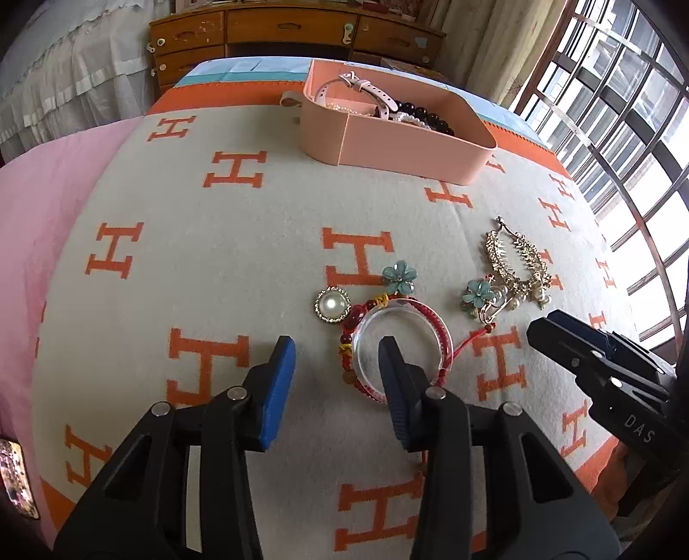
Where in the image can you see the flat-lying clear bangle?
(403, 340)

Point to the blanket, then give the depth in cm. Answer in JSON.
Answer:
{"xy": [181, 241], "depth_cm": 14.7}

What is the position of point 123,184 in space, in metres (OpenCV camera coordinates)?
(-0.184, -0.074, 0.162)

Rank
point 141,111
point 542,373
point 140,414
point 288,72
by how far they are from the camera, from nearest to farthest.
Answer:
point 140,414 < point 542,373 < point 288,72 < point 141,111

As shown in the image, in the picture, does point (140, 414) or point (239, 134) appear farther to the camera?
point (239, 134)

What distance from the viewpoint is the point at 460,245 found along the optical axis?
0.590 feet

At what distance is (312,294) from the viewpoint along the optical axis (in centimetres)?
14.5

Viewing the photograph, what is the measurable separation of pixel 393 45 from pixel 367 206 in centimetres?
100.1

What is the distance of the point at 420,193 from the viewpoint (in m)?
0.200

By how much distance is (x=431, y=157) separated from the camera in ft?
0.627

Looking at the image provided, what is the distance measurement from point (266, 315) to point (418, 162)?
165mm

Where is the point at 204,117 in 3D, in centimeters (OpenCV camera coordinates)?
(-13.9, -15.8, 21.6)

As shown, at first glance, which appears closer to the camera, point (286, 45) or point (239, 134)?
point (239, 134)

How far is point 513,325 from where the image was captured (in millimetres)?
155

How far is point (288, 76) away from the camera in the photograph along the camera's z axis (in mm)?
289

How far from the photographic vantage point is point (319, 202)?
0.178 meters

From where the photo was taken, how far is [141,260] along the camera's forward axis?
13.6 centimetres

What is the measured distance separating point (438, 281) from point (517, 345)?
7.7 centimetres

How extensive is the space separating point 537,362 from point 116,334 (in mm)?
278
